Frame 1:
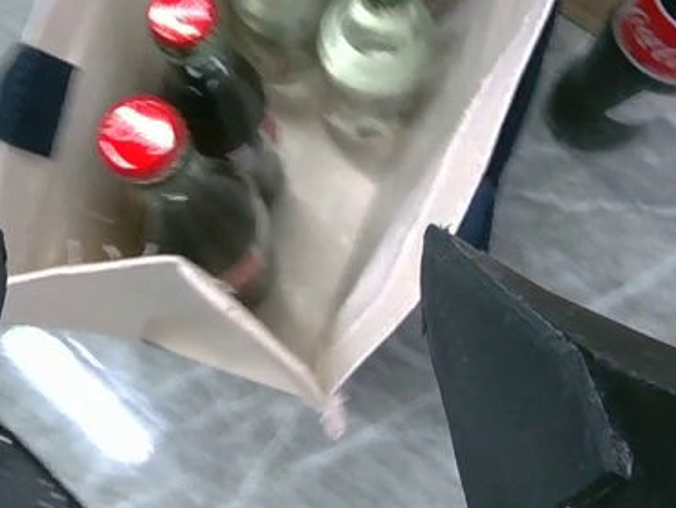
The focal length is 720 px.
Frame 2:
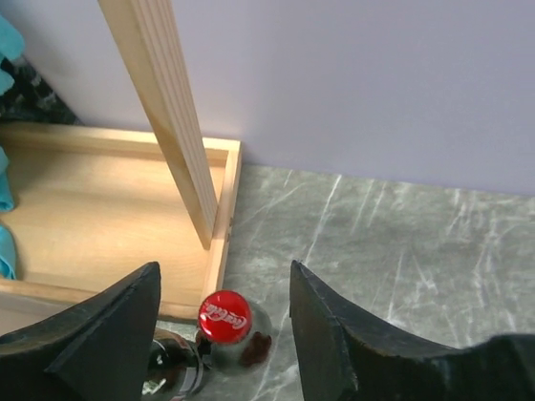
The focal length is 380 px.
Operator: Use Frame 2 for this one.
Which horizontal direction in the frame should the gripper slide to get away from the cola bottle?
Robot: right
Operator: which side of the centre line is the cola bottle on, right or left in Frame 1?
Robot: right
